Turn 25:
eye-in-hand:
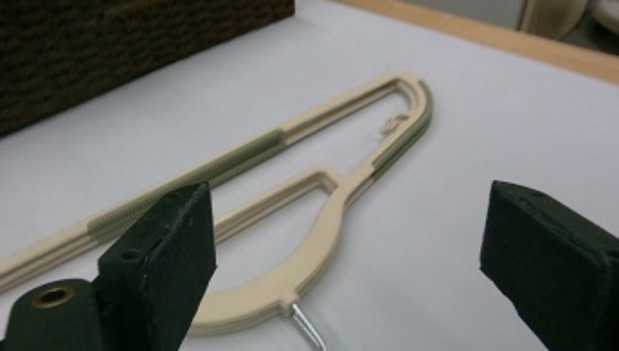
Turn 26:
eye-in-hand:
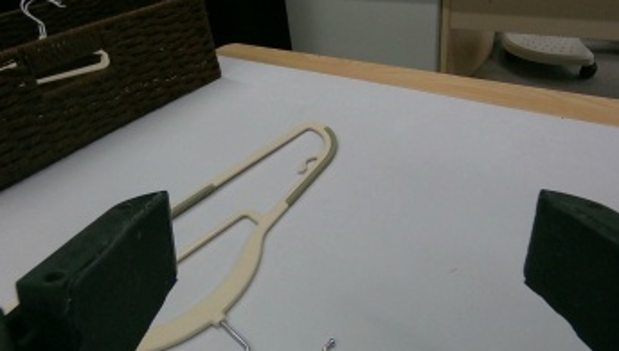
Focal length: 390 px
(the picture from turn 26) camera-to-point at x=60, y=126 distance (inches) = 17.0
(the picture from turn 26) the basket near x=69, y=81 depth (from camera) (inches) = 16.9
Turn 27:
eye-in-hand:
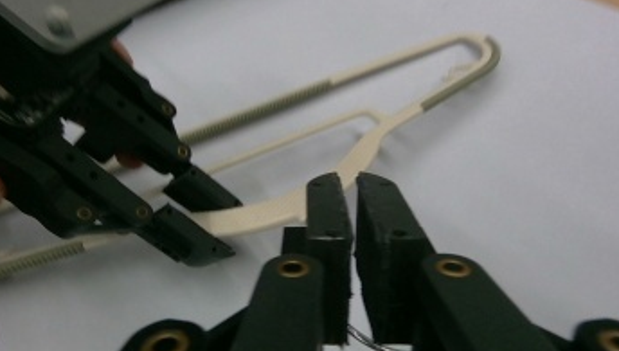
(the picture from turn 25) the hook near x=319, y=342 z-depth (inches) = 7.6
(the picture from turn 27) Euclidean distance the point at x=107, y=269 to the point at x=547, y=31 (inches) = 14.4
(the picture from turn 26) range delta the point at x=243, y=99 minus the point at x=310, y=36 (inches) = -51.9
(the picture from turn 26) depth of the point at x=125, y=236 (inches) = 2.9
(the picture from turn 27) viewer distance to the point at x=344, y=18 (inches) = 13.9
